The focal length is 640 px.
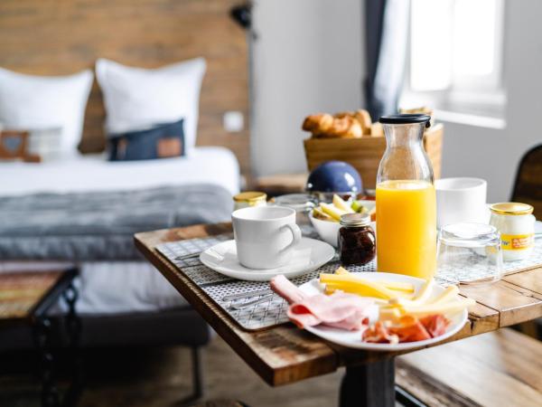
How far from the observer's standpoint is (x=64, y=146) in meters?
3.59

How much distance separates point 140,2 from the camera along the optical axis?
384 cm

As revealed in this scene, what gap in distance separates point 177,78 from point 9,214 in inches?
61.9

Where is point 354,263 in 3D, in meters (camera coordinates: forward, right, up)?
(1.03, 0.13, -0.10)

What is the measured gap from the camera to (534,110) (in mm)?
2352

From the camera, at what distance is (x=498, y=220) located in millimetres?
1041

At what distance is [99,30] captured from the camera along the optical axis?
12.7 ft

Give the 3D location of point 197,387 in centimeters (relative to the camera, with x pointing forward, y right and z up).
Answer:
(223, -26, -64)

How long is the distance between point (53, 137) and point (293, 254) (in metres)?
2.76

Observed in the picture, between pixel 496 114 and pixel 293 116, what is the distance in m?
1.50

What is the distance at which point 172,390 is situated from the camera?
7.53 ft

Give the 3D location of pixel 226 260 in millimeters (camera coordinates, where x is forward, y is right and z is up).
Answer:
(1068, -74, -96)

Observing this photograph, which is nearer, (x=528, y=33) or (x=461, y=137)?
(x=528, y=33)

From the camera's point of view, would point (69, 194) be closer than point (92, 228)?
No

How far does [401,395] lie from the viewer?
133 centimetres

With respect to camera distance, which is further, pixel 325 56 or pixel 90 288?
pixel 325 56

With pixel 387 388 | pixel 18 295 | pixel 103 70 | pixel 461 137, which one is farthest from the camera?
pixel 103 70

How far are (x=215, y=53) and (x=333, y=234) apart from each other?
296cm

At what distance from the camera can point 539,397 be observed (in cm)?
128

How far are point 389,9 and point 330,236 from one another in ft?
6.85

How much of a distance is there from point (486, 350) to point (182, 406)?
1088 mm

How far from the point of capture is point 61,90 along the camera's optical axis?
3.65 metres

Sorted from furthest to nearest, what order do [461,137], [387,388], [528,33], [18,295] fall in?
[461,137] > [528,33] > [18,295] > [387,388]
